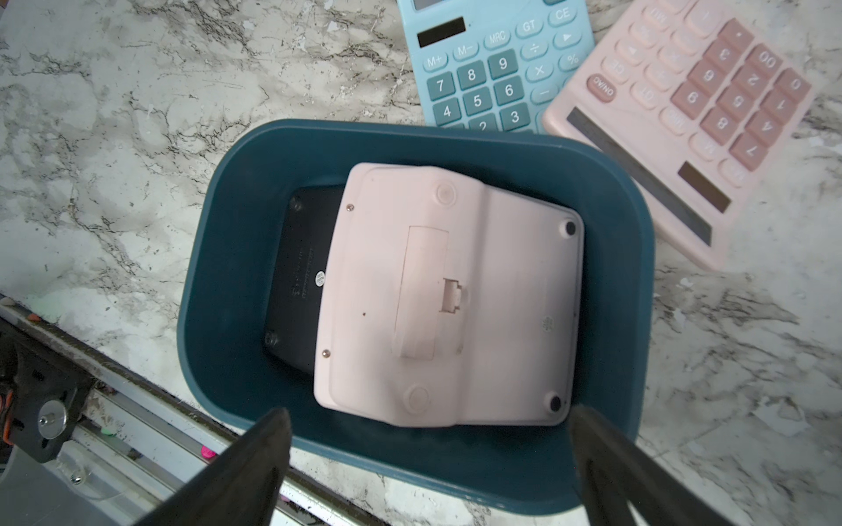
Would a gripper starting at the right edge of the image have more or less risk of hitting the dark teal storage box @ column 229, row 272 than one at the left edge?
less
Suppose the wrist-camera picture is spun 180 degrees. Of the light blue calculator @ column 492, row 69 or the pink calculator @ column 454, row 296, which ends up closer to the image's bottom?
the light blue calculator
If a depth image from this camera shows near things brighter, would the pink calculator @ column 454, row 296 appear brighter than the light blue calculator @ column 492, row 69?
yes
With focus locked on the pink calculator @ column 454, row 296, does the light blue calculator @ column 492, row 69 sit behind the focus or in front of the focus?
behind the focus
